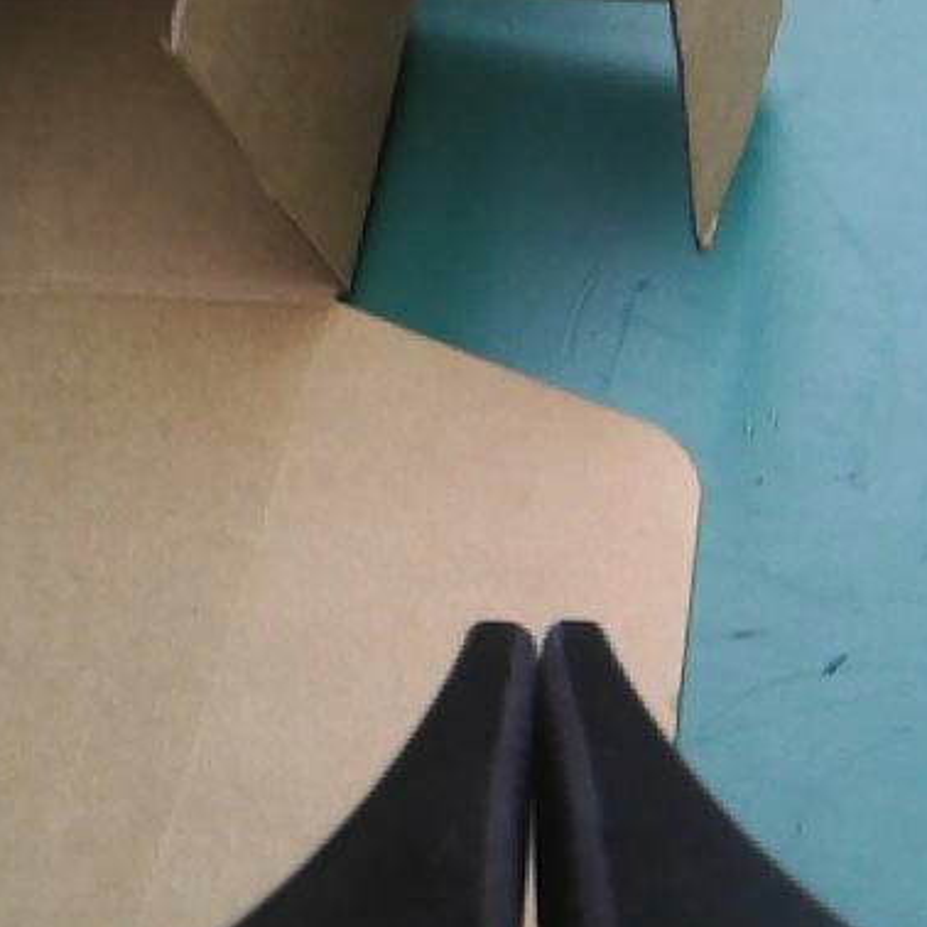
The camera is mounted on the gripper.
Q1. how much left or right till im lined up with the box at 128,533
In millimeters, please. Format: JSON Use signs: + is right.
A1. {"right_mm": -94}

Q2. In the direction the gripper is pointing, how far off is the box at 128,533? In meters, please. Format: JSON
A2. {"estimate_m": 0.151}

